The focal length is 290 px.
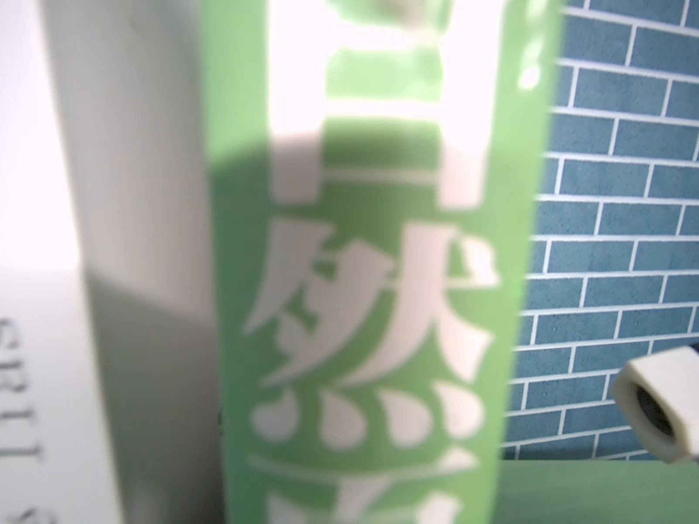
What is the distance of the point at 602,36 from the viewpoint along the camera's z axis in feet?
1.12

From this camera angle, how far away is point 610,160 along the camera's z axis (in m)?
0.36

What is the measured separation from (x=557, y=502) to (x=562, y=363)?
207 millimetres

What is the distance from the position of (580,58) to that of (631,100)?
3.18 inches

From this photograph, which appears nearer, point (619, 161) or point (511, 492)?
point (511, 492)

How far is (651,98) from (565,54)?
0.12 metres

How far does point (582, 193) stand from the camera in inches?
14.20

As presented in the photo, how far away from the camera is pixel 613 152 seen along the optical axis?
1.192ft

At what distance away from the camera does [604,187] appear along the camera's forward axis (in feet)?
1.21

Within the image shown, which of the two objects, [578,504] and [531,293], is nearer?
[578,504]

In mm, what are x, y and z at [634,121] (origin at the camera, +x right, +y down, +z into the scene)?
(319, -146, 365)

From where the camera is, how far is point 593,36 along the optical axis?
1.107 feet

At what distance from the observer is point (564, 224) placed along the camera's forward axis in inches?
14.21

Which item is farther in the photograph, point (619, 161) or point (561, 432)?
point (561, 432)

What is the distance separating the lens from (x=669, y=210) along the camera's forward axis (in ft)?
1.30

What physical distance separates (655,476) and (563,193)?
26.2 cm

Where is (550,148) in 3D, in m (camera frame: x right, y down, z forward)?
(0.216, -0.113, 0.343)
